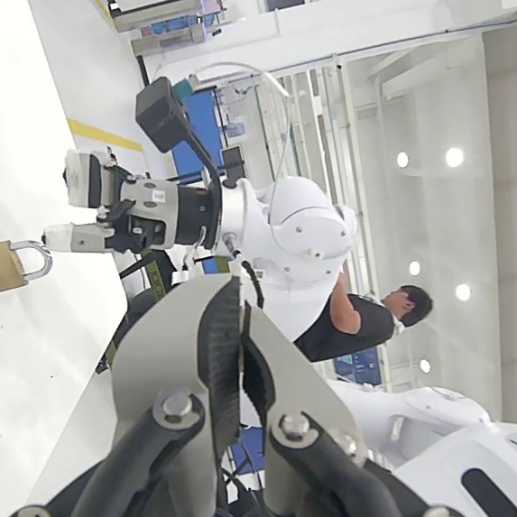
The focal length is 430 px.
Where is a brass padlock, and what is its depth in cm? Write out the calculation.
Position in the image: (2, 268)
Opposite edges: (9, 241), (20, 286)
Size in the image = sqrt((20 - 9)^2 + (286 - 241)^2) = 46 px
Actual size ≈ 4.3 cm
Depth = focal length * actual size / size in the image = 430 * 4.3 / 46 = 40.2 cm
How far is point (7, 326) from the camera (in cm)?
41.8
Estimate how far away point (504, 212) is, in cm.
398.7
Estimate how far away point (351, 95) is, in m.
5.433
